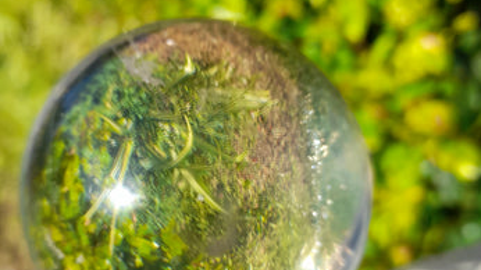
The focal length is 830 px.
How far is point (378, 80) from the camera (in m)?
0.296
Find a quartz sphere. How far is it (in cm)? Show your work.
Location: (195, 192)
Edge pixels: (25, 217), (367, 167)
Apparent size = sqrt((367 - 25)**2 + (217 - 167)**2) = 346 px
Physical size ~ 7.8 cm
Distance = focal length * physical size / apparent size = 830 * 7.8 / 346 = 18.7 cm
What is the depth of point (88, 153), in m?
0.186
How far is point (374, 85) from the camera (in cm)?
29.8
